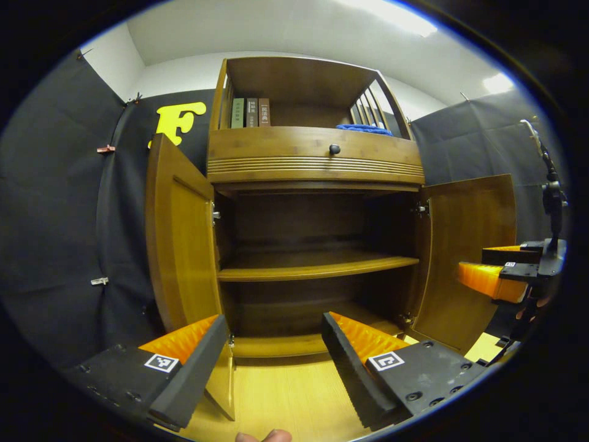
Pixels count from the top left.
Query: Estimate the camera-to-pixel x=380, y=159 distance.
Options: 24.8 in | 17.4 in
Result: 17.4 in
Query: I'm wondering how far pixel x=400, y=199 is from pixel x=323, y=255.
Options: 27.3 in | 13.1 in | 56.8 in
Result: 13.1 in
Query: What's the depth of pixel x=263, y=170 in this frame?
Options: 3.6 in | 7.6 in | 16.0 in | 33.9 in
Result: 16.0 in
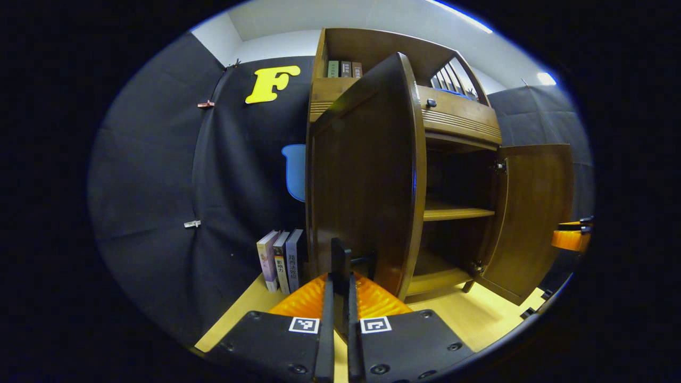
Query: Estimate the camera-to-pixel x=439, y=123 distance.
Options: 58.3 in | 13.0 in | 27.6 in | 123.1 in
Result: 13.0 in
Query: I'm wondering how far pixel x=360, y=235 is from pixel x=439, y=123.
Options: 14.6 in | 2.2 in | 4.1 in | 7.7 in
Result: 14.6 in
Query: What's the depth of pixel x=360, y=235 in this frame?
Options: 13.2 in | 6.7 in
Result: 6.7 in
